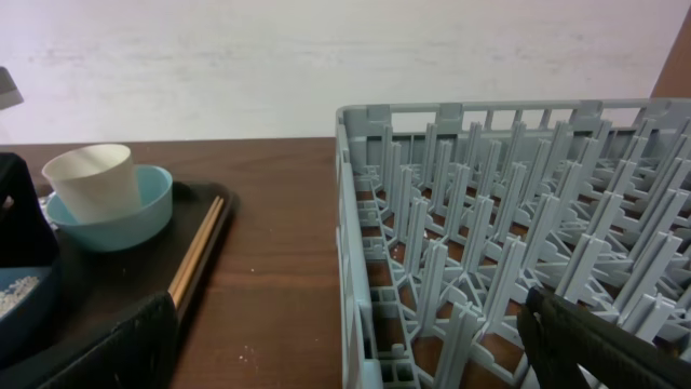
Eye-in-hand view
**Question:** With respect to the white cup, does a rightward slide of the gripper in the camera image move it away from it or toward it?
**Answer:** away from it

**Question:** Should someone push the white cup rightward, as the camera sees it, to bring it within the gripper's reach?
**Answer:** yes

